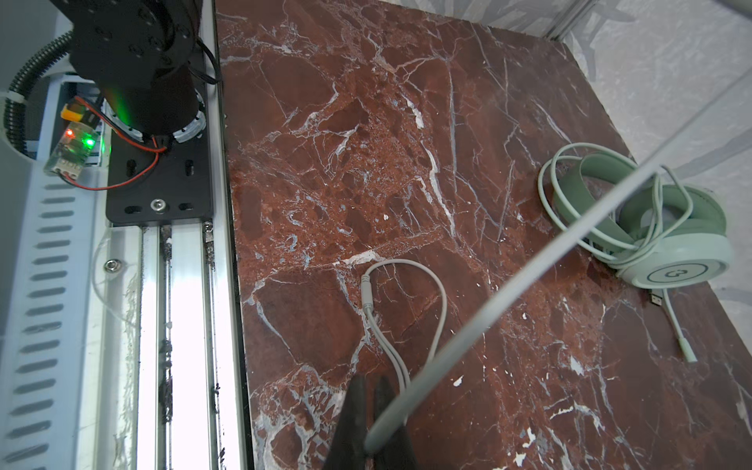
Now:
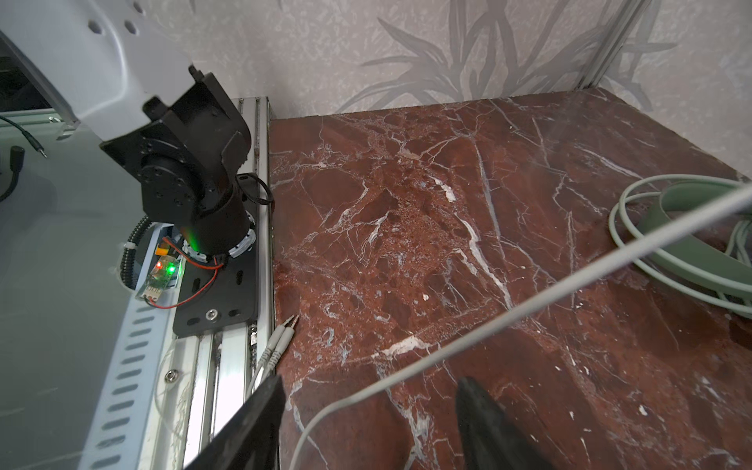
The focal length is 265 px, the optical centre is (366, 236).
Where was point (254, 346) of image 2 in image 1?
[210, 243]
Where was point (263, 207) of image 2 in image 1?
[210, 87]
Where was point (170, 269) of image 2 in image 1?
[88, 142]
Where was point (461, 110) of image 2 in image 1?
[443, 26]
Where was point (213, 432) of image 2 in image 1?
[169, 322]
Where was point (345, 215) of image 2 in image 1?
[311, 118]
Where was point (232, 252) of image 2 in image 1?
[177, 135]
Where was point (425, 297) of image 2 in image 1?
[385, 217]
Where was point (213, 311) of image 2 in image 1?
[159, 202]
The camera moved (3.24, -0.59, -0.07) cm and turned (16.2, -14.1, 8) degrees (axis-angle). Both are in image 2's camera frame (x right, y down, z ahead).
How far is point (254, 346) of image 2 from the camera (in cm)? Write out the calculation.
Same point in image 1: (210, 243)
Lens distortion: small, but non-square pixels can throw off triangulation
Depth by eye ≈ 24.0 cm
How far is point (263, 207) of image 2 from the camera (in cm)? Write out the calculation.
Same point in image 1: (210, 87)
Lens distortion: small, but non-square pixels can throw off triangulation
Depth by eye ≈ 33.6 cm
